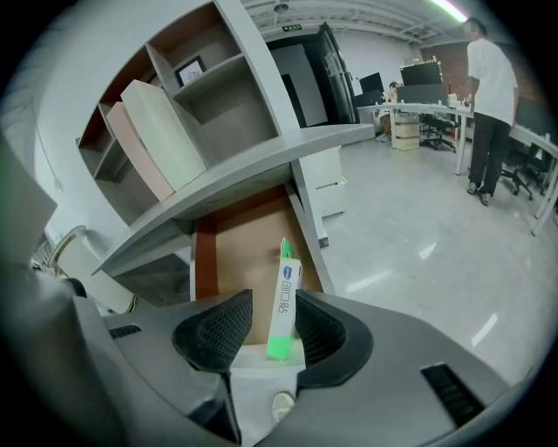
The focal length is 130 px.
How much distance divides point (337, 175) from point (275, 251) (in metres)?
0.84

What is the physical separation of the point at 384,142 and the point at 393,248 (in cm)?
256.7

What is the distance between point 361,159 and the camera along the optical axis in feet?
5.47

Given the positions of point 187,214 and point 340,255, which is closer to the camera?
point 187,214

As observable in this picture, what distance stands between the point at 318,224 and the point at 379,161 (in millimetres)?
1600

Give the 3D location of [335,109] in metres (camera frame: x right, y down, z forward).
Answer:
(1.279, -2.611, 2.266)

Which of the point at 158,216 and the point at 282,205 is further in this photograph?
the point at 282,205

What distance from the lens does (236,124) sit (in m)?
0.42

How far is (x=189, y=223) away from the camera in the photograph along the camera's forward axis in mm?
233

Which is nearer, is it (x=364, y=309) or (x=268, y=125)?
(x=364, y=309)

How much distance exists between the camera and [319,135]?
4.66 inches

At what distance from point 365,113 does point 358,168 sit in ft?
5.84

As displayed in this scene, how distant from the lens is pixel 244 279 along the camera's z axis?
0.22 m

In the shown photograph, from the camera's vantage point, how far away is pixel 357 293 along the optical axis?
1.949ft

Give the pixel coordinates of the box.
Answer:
(285, 289)

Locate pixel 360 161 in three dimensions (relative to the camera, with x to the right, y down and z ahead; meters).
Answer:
(1.204, -0.944, 1.640)

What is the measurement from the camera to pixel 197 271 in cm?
19.6

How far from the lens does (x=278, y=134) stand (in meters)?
0.36
